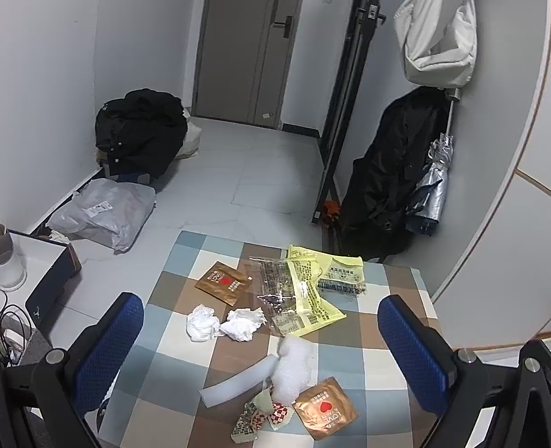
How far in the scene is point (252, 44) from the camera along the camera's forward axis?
2041 millimetres

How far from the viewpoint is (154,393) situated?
0.230 meters

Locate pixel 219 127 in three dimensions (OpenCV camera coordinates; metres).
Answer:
(-0.473, -0.819, 2.232)

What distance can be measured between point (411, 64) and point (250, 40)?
2088mm

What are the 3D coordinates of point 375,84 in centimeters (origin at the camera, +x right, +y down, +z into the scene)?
(42.6, -57.6, 99.7)

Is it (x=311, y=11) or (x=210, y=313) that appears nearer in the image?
(x=210, y=313)

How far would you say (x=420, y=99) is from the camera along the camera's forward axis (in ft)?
1.695

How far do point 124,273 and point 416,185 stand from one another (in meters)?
0.910

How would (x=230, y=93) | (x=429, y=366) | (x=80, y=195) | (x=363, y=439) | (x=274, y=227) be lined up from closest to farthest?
1. (x=429, y=366)
2. (x=363, y=439)
3. (x=80, y=195)
4. (x=274, y=227)
5. (x=230, y=93)

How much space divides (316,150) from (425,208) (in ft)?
5.763

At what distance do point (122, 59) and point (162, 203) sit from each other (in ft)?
2.755

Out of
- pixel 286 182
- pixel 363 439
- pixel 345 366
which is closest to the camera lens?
pixel 363 439

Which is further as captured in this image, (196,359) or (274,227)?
(274,227)

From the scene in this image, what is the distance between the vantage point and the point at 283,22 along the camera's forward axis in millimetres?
1907

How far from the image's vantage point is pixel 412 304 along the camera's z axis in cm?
40.2

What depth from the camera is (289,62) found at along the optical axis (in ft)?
6.963

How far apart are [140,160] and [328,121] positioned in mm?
1581

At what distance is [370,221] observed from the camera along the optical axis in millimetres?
618

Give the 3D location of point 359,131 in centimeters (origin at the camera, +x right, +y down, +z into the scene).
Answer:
(38.1, -41.0, 115.5)

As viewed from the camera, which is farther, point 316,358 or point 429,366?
point 316,358

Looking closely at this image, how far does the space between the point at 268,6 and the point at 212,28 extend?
1.725 ft

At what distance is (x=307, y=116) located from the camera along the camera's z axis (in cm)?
240.6

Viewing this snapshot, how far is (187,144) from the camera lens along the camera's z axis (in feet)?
4.867
